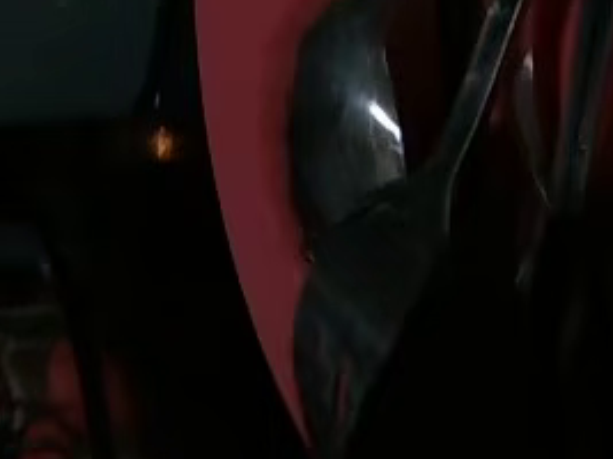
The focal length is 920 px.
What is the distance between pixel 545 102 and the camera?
10.9cm

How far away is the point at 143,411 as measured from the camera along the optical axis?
0.706 ft

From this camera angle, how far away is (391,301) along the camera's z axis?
0.10 metres

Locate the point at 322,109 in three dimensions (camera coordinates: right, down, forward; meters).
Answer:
(0.002, -0.018, 0.136)

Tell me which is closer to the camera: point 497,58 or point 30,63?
point 497,58

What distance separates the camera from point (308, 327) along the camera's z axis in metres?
0.13

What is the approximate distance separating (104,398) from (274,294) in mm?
49

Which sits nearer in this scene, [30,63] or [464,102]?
[464,102]

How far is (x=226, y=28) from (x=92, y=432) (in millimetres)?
89

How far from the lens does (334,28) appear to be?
0.439 feet

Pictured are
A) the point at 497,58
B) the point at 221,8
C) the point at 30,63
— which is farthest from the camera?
the point at 30,63

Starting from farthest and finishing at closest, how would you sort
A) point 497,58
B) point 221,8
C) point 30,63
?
point 30,63 > point 221,8 > point 497,58

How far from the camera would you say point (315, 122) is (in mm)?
138

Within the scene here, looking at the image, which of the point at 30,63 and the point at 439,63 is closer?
the point at 439,63

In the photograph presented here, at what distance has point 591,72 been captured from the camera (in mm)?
101

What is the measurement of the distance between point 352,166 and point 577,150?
36 millimetres

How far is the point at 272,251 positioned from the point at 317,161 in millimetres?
56

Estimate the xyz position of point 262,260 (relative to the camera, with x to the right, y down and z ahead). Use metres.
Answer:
(-0.009, 0.006, 0.197)

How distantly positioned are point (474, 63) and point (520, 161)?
1.4cm

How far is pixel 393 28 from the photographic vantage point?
0.12 metres

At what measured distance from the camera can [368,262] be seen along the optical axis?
114 millimetres

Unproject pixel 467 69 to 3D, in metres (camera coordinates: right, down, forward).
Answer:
(0.020, -0.020, 0.115)
